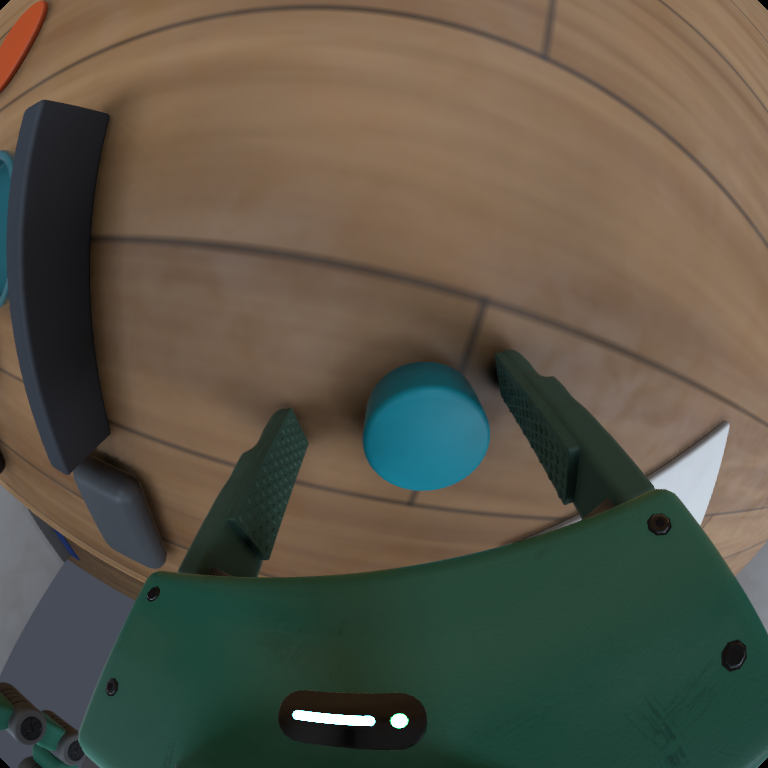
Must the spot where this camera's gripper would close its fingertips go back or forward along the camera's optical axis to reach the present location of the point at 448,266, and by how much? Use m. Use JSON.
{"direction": "back", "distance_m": 0.024}

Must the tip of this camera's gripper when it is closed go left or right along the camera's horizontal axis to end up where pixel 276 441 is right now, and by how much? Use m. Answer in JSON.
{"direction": "left", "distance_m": 0.049}

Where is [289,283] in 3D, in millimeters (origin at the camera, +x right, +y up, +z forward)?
(-39, 42, 126)

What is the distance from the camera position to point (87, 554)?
1.83 m

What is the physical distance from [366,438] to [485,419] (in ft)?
0.15

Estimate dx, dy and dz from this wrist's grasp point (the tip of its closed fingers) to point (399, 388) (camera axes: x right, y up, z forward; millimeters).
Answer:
(1, 6, -26)

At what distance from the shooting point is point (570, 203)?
0.11m

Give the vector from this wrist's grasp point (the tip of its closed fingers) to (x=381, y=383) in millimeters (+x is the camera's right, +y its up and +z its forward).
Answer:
(-6, 8, -10)

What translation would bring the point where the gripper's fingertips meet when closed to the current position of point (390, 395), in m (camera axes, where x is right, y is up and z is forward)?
(-0.003, 0.003, -0.027)

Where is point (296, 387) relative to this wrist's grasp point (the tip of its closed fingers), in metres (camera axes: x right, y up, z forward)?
(-0.046, 0.006, 0.000)

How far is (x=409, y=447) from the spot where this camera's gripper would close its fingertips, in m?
0.03

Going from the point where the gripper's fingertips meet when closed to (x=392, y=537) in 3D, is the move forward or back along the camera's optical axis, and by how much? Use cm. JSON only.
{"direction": "forward", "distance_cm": 4.5}

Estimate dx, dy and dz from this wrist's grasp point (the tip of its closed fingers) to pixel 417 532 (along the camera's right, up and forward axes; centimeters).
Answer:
(1.6, -8.6, 4.3)

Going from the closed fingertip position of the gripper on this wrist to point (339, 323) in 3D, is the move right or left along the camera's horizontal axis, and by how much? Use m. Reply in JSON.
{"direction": "left", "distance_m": 0.024}

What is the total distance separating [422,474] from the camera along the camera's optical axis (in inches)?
5.16

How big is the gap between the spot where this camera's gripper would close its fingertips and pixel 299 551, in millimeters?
141

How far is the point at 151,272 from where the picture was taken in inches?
4.78

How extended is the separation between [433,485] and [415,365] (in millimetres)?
52

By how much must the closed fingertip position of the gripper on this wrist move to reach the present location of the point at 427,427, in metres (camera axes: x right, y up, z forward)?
(0.011, -0.009, -0.025)

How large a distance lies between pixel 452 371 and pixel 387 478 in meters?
0.05
